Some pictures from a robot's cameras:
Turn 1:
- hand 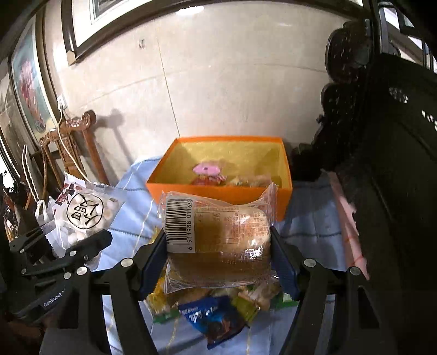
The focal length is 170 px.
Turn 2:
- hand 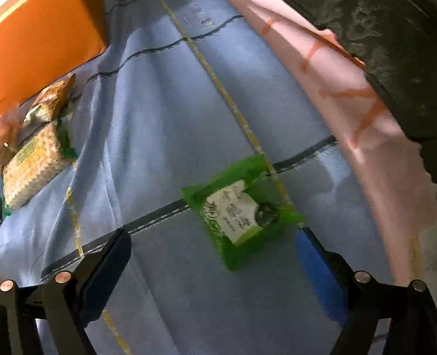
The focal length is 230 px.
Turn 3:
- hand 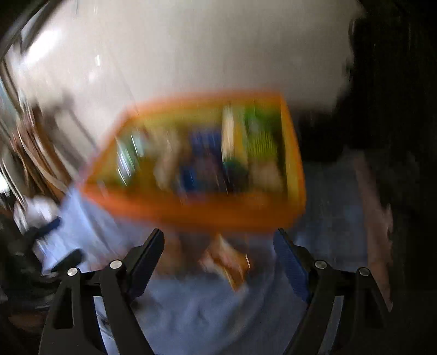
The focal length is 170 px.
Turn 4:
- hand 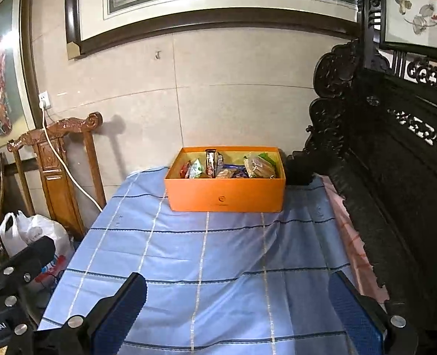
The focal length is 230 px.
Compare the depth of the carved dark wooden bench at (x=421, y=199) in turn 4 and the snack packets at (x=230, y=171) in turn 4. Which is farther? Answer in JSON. {"value": "snack packets"}
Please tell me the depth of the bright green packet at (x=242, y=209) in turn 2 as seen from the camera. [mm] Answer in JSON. {"value_mm": 130}
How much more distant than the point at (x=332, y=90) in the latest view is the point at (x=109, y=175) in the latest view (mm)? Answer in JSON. {"value_mm": 366}
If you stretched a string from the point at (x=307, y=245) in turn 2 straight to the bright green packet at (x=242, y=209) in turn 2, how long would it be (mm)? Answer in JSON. {"value_mm": 44}
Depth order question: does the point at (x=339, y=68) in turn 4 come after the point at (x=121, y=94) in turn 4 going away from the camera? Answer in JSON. {"value": false}
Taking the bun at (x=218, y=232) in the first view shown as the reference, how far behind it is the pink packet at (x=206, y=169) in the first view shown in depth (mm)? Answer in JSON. {"value_mm": 375}
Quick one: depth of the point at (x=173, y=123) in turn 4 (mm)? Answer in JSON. {"value_mm": 795}
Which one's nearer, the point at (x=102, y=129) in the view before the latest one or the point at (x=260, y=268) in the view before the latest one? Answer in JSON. {"value": "point at (x=260, y=268) in the view before the latest one"}
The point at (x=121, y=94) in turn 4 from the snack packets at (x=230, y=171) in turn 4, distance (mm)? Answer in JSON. {"value_mm": 502}
